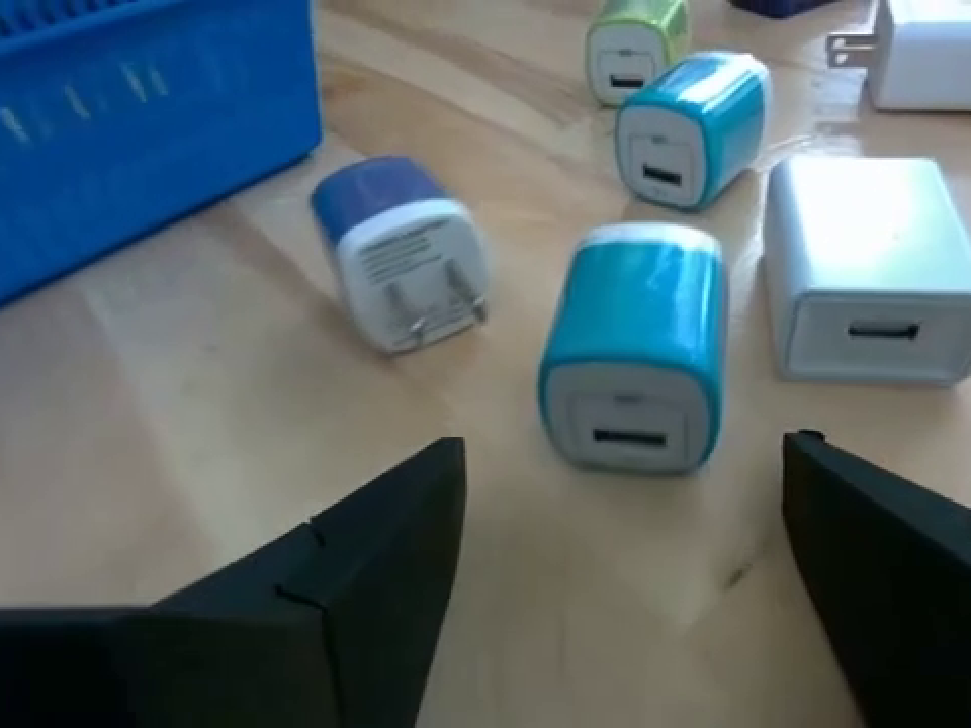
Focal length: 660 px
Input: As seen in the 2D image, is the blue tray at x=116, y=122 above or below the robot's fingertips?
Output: Above.
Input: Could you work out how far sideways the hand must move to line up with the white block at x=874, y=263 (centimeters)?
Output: right: 4.2
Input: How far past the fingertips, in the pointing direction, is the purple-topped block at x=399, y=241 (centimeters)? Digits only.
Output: 3.3
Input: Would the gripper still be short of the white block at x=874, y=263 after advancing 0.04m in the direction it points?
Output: No.
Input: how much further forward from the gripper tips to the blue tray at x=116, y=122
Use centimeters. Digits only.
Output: 8.1
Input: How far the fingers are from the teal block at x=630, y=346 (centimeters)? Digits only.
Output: 2.3
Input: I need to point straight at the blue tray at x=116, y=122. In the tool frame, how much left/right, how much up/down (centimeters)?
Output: left: 12.8; up: 5.4
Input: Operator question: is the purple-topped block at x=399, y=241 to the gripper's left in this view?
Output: Yes.
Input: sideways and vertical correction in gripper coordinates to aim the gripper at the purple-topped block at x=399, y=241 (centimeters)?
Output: left: 4.5; up: 3.2
